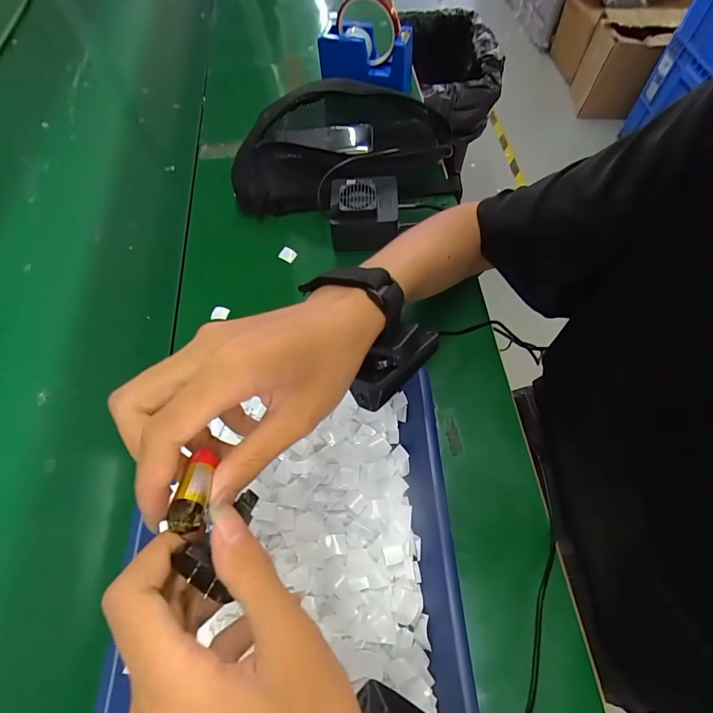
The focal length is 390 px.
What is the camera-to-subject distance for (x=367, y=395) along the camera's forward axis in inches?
9.89

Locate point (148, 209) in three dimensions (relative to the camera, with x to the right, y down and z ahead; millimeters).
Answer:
(-286, -203, 538)

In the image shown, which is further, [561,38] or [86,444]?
[561,38]

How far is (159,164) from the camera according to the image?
0.563m

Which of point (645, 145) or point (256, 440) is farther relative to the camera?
point (645, 145)

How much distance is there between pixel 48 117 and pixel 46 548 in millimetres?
661

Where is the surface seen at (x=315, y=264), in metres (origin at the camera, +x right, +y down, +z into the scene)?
(-0.064, -0.146, 0.615)

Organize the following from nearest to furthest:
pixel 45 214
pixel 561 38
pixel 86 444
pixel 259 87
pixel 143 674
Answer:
pixel 143 674 < pixel 86 444 < pixel 45 214 < pixel 259 87 < pixel 561 38

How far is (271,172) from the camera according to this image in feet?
1.572

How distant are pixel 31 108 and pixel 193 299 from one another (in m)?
0.417

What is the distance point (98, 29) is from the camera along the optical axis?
3.279 ft

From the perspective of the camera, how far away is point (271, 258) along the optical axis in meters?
0.602

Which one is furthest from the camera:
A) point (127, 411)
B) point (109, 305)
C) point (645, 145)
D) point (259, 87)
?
point (259, 87)

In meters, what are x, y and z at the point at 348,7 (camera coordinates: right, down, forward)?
(-0.011, -0.497, 0.557)

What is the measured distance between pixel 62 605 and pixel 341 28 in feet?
2.476

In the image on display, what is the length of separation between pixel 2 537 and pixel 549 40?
286.2 cm

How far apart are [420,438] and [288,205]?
1.121 feet

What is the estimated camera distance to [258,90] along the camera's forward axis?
0.760 meters

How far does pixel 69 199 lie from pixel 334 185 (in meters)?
0.368

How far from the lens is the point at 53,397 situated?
40.9cm

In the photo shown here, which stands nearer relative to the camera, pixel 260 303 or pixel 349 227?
pixel 349 227

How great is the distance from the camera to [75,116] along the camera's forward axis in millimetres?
624

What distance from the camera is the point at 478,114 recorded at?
3.335ft
